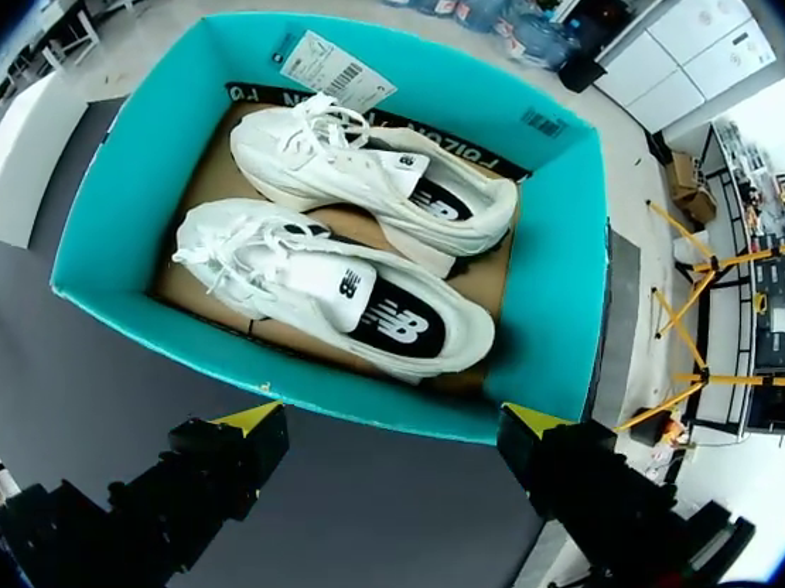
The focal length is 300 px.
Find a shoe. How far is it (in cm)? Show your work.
Location: (258, 255)
Opposite edges: (314, 335), (352, 244)
Size in the image = √((352 - 314)² + (335 - 244)²) = 99 px
Actual size ≈ 6.9 cm
Depth = focal length × actual size / size in the image = 300 × 6.9 / 99 = 20.9 cm
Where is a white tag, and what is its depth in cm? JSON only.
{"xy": [318, 64], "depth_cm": 21.6}
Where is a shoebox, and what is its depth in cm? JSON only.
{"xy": [161, 150], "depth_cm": 19.7}
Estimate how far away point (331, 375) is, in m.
0.23
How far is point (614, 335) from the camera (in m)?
0.36
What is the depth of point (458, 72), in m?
0.20
